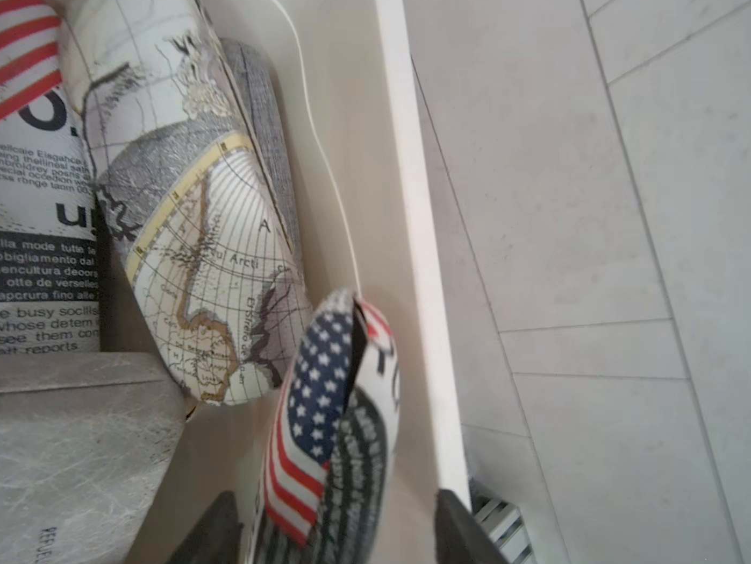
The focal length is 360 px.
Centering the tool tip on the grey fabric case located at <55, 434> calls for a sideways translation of 8.3 cm to the left.
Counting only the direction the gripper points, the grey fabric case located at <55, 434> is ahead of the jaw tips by 1.7 cm.
